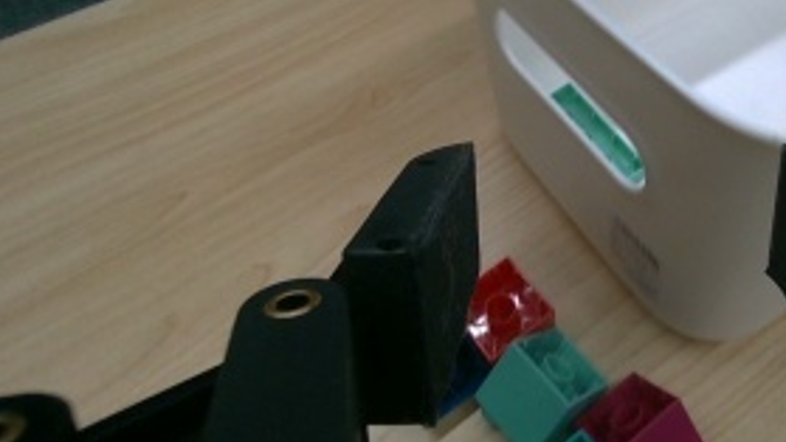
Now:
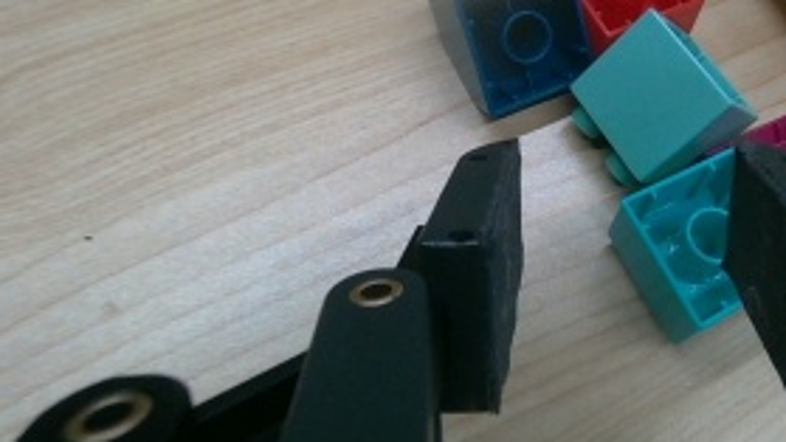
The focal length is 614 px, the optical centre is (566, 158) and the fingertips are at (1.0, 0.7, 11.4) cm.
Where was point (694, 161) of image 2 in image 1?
[566, 437]
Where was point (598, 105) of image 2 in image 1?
[493, 406]
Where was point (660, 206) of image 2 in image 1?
out of view
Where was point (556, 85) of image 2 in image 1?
[465, 395]
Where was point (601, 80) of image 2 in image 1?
[491, 392]
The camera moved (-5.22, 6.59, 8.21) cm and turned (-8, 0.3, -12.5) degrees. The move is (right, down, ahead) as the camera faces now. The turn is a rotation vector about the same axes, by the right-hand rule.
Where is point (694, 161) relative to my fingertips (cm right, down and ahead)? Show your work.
In image 1: (566, 437)
Lens distortion: small
Without the rotation = (566, 437) rotated by (8, -0.3, 12.5) degrees = (515, 333)
Shift in x = 515 - 694 = -179 px
Pixels from centre = 515 - 566 = -51 px
Depth = (focal length * move right - pixels from centre * move ahead) / shift = (614 * (-5.22) - (-51) * 8.21) / (-179) = (-3205.08 - (-418.71)) / (-179) = -2786.37 / (-179) = 15.6 cm
Right of the camera = (x - centre x) * depth / focal length = (694 - 566) * 15.6 / 614 = 3.3 cm
Down from the camera = (y - centre y) * depth / focal length = (161 - 158) * 15.6 / 614 = 0.1 cm
Offset = (right, down, depth) - fingertips = (3.3, 0.1, 15.6) - (1.0, 0.7, 11.4) = (2.3, -0.6, 4.2) cm
Would the fingertips close on that exact spot? no
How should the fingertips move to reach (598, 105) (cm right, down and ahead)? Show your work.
In image 1: (493, 406)
Lens distortion: small
Without the rotation = (493, 406) rotated by (8, -0.3, 12.5) degrees = (452, 291)
Shift in y = 291 - 105 = 186 px
Pixels from centre = 291 - 158 = 133 px
Depth = (focal length * move down - pixels from centre * move ahead) / shift = (614 * 6.59 - 133 * 8.21) / 186 = (4046.26 - 1091.93) / 186 = 2954.33 / 186 = 15.9 cm
Right of the camera = (x - centre x) * depth / focal length = (598 - 566) * 15.9 / 614 = 0.8 cm
Down from the camera = (y - centre y) * depth / focal length = (105 - 158) * 15.9 / 614 = -1.4 cm
Offset = (right, down, depth) - fingertips = (0.8, -1.4, 15.9) - (1.0, 0.7, 11.4) = (-0.2, -2.1, 4.5) cm
Would the fingertips close on that exact spot? no
